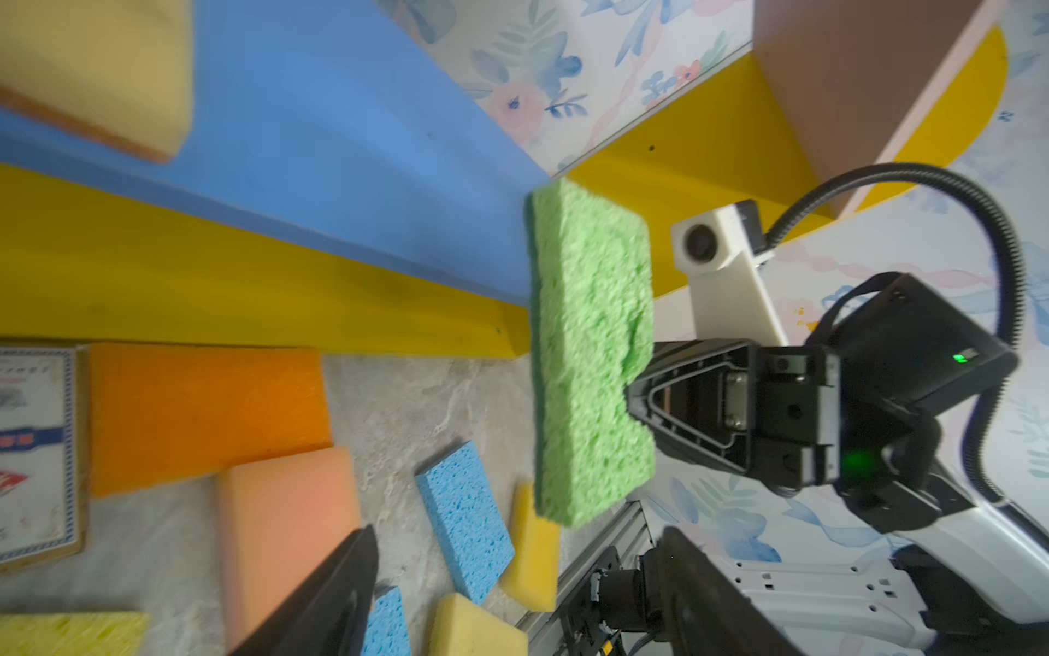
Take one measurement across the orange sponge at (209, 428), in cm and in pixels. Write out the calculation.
Actual span ~ 6.8 cm
Edge pixels: (209, 347), (210, 474)
Apparent span = sqrt((210 - 209)**2 + (474 - 347)**2) = 127 px
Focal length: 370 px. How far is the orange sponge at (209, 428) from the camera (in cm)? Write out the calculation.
Distance = focal length * actual span / apparent span = 370 * 6.8 / 127 = 19.8 cm
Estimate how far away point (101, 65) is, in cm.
9.5
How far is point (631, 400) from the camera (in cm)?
16.0
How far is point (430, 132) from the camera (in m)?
0.269
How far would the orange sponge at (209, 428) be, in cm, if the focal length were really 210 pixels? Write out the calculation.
Distance = focal length * actual span / apparent span = 210 * 6.8 / 127 = 11.2 cm
